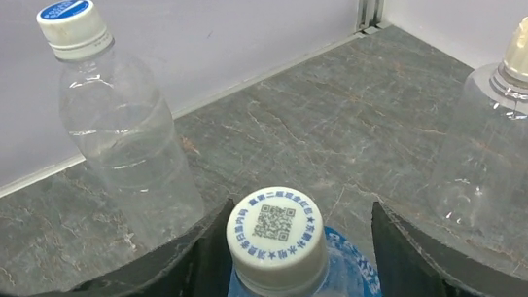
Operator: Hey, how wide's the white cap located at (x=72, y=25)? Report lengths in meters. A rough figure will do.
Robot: 0.03 meters.
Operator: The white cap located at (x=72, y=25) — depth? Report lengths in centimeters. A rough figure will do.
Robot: 20 centimeters.
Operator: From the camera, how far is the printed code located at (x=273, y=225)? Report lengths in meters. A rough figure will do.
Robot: 0.11 meters.
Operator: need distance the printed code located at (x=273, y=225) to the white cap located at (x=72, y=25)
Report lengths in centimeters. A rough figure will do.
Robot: 17 centimeters.
